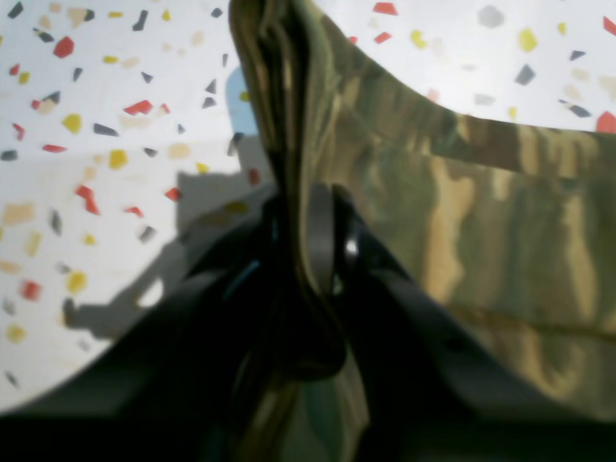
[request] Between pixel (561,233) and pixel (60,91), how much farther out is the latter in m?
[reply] 0.041
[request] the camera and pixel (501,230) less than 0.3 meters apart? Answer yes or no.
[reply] Yes
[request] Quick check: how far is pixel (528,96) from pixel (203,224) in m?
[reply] 0.187
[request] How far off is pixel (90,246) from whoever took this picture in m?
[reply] 0.189
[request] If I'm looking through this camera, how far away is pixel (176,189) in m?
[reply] 0.191
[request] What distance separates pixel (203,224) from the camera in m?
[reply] 0.187
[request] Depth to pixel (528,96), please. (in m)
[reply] 0.187
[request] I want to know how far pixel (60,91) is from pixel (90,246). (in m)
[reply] 0.100
